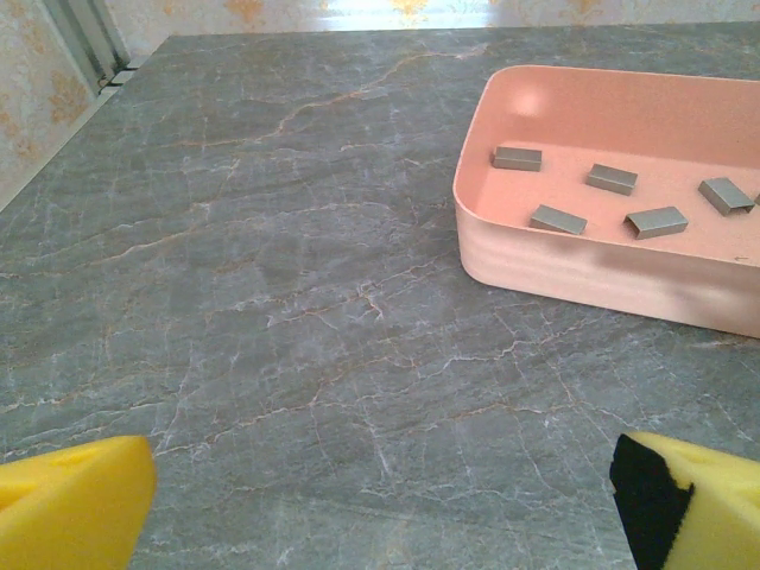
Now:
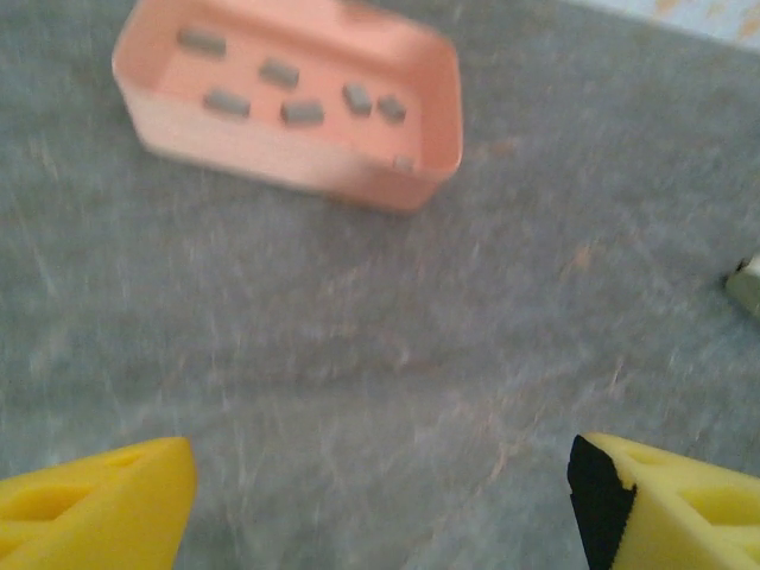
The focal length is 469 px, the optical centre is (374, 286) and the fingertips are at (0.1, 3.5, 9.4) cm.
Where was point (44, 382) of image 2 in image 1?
out of view
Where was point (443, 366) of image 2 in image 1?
out of view
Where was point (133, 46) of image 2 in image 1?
[465, 166]
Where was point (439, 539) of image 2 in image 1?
out of view
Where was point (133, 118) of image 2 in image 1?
[460, 245]
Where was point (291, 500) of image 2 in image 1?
out of view
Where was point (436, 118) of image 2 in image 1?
out of view
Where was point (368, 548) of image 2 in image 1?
out of view
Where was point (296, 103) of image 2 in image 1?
[643, 213]
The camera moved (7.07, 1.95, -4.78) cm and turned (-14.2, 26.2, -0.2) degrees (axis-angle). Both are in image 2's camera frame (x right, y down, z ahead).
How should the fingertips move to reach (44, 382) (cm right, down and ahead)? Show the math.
Match in image 1: out of view, so can't triangulate
Estimated depth ~ 18.5 cm
Right of the camera ~ -13.2 cm
Down from the camera ~ 3.9 cm
Offset = (right, down, depth) - fingertips = (-13.2, 3.9, 18.5) - (0.1, 3.5, 9.4) = (-13.3, 0.4, 9.1) cm
Between the fingers? no
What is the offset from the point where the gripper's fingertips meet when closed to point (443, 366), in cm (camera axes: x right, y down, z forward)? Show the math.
Match in image 1: out of view, so can't triangulate
Estimated depth ~ 24.4 cm
Right of the camera = (x - centre x) * depth / focal length = (443 - 374) * 24.4 / 469 = 3.6 cm
Down from the camera = (y - centre y) * depth / focal length = (366 - 286) * 24.4 / 469 = 4.2 cm
Offset = (right, down, depth) - fingertips = (3.6, 4.2, 24.4) - (0.1, 3.5, 9.4) = (3.5, 0.7, 15.0) cm
Between the fingers? no
